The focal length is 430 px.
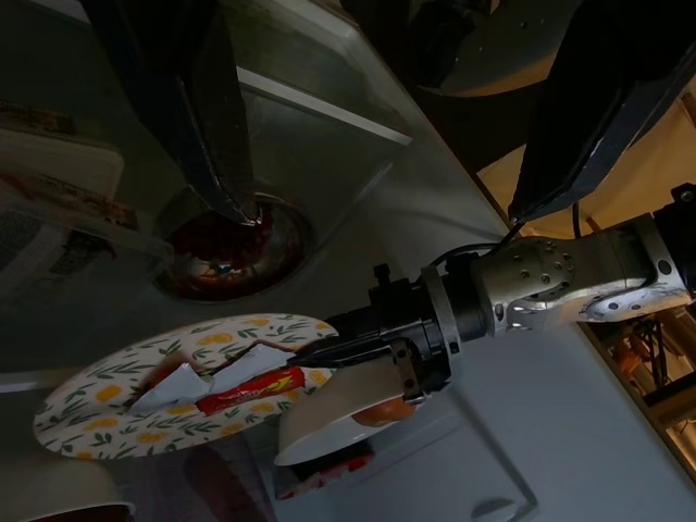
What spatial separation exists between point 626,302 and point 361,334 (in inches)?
6.51

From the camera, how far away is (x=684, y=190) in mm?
256

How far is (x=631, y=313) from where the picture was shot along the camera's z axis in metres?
0.263

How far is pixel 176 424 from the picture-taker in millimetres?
354

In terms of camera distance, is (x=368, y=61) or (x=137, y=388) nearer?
(x=137, y=388)

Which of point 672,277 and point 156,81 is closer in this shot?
point 156,81

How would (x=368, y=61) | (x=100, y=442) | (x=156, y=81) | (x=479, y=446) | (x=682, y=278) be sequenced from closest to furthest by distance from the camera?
(x=156, y=81) < (x=682, y=278) < (x=100, y=442) < (x=479, y=446) < (x=368, y=61)

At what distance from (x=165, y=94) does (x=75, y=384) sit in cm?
25.1

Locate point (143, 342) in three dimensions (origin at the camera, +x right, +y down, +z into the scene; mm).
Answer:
(-118, 40, 244)

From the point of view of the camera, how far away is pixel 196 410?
34.3cm

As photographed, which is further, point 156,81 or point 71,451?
point 71,451

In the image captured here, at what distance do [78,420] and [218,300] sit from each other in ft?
0.874

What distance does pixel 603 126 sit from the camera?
0.072 meters

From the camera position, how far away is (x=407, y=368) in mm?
265

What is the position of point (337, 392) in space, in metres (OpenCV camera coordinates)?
(-0.010, 0.104, 0.371)

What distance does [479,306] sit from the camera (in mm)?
276

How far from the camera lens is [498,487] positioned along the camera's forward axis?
0.429 meters

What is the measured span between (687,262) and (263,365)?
276 millimetres

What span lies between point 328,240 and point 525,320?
0.404 metres

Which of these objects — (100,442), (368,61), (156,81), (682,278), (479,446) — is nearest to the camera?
(156,81)

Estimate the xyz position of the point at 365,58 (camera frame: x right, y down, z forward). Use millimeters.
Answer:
(24, -302, 604)

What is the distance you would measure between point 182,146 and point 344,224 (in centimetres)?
54.7

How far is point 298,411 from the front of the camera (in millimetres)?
394
